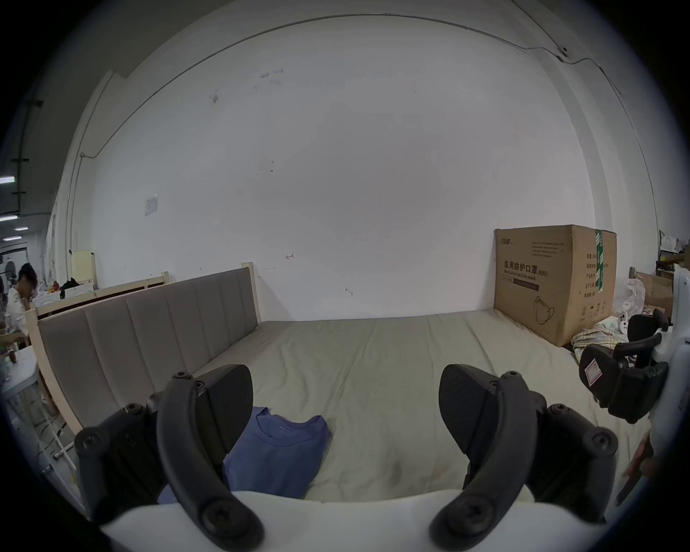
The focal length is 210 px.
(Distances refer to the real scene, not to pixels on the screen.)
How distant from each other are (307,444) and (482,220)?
1331 mm

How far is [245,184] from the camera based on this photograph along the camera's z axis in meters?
1.13

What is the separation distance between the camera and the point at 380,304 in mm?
1154

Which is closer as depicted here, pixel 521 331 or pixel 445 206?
pixel 521 331

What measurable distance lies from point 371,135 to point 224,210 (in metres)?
1.04

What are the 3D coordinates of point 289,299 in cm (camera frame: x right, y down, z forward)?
(-33.2, 14.3, 120.3)

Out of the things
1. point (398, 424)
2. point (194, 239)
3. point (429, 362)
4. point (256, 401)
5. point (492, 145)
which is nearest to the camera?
point (398, 424)

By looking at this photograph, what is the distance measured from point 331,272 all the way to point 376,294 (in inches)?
11.09

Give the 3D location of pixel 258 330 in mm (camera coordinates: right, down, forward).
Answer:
(-485, 307, 1067)

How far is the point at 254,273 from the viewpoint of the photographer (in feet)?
3.94

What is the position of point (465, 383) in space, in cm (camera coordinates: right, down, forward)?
(5.3, 4.8, 7.3)

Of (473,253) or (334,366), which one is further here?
(473,253)

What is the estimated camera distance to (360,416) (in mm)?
433

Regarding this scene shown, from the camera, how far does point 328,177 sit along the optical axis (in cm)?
107.9

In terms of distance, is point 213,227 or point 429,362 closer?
point 429,362

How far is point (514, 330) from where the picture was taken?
0.73m

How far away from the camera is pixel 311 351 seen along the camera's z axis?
0.81 metres

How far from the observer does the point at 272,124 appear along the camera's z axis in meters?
1.05

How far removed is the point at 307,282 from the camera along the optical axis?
1.18 meters

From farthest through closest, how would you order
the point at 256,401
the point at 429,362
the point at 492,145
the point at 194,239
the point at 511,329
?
the point at 194,239 → the point at 492,145 → the point at 511,329 → the point at 429,362 → the point at 256,401

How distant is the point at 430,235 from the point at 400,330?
1.785ft

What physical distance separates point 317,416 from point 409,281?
881 mm

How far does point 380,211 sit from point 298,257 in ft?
1.74
